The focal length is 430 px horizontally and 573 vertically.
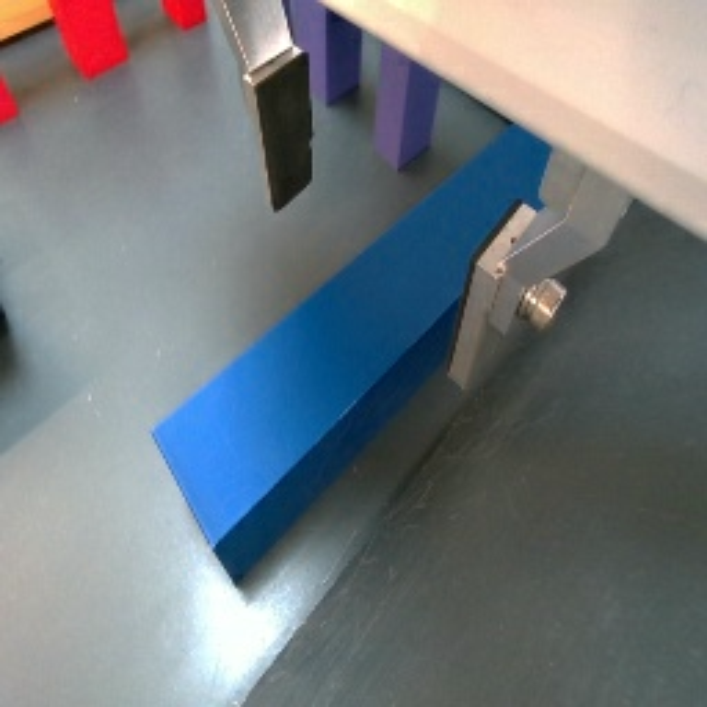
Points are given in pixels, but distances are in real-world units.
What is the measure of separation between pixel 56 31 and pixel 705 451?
1.332 ft

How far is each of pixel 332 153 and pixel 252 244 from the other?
70mm

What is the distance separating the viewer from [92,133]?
25.8 cm

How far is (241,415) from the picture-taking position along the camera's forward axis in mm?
142

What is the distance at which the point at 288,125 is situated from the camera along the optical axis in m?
0.140

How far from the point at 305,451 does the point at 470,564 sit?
0.055 m

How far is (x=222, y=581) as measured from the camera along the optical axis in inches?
6.12

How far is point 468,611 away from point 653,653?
0.133ft

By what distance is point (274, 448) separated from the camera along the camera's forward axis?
13.7 centimetres

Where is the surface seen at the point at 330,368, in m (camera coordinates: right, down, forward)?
(-0.005, 0.004, 0.151)

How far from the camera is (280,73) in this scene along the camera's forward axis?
13.0cm

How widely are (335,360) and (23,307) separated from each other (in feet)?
0.524

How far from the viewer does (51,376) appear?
0.189 meters

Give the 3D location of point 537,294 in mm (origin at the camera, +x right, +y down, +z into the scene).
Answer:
(50, -11, 111)

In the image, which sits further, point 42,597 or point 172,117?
point 172,117

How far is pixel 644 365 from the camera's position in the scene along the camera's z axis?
142 mm

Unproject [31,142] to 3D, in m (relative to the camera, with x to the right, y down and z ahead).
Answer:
(-0.187, -0.094, 0.254)

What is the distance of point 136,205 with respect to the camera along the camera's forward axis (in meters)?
0.234

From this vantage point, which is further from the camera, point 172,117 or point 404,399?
point 172,117

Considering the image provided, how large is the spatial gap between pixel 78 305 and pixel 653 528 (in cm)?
23.2

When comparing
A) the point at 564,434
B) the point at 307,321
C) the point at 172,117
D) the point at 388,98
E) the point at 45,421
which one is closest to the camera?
the point at 564,434

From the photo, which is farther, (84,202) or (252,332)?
(84,202)

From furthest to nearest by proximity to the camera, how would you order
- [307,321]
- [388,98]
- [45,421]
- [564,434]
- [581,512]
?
[388,98]
[45,421]
[307,321]
[564,434]
[581,512]
